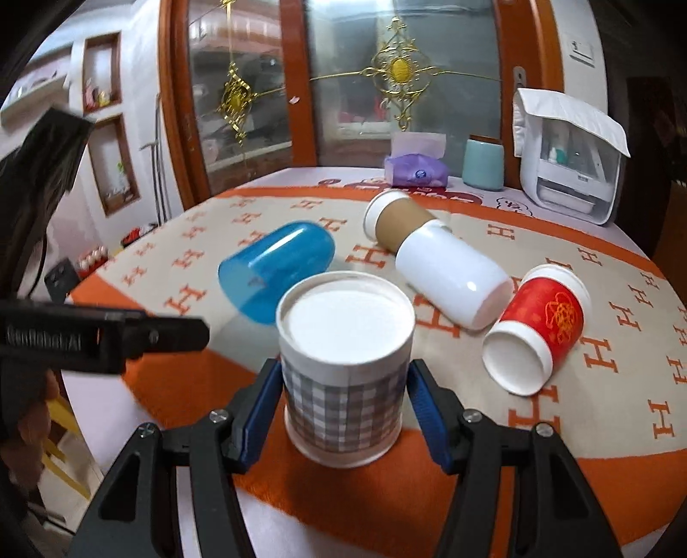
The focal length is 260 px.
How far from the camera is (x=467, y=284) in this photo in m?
0.177

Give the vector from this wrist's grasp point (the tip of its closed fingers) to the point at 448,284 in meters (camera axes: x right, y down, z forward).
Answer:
(0.078, -0.045, 0.059)

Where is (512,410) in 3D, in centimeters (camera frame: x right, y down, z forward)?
(11.1, 7.6, 13.5)

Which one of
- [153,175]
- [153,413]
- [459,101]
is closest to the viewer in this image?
[153,413]

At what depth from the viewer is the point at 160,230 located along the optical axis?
1.551ft

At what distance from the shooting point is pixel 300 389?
0.332ft

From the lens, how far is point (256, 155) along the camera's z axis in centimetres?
95.6

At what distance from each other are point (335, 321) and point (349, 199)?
0.416 meters

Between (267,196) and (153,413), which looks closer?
(153,413)

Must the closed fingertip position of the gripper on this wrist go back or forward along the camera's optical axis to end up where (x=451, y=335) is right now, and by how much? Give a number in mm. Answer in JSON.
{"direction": "forward", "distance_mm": 65}

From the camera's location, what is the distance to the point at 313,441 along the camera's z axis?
11.7 cm

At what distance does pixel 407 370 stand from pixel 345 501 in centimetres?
7.9

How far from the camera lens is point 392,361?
0.093 metres

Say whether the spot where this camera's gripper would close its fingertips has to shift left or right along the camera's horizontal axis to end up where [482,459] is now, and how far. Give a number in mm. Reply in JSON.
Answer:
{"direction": "right", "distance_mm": 38}

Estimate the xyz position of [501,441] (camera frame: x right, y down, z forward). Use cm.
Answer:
(5.2, 4.9, 6.6)

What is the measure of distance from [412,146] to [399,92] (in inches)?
10.89

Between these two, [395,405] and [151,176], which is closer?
[395,405]

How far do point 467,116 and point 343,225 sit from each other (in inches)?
22.48

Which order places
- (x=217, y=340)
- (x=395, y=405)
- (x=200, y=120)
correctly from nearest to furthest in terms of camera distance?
(x=395, y=405)
(x=217, y=340)
(x=200, y=120)

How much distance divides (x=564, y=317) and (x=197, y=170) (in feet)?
4.783

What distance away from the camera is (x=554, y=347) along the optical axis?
11.5 centimetres

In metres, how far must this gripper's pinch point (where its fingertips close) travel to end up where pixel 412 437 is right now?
0.060

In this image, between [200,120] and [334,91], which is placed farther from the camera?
[200,120]

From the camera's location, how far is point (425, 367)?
10.9cm

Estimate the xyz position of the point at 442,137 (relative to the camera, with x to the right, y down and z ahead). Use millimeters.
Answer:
(221, -354, 483)

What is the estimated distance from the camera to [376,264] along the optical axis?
0.283 metres

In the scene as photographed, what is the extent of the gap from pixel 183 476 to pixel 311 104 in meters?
0.938
